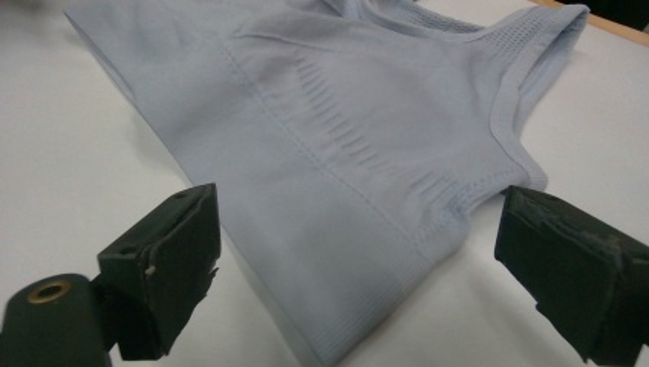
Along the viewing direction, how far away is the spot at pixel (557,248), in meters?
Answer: 0.073 m.
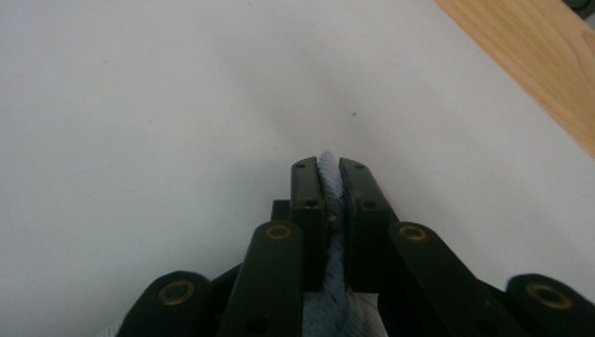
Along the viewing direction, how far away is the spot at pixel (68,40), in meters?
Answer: 0.134 m.
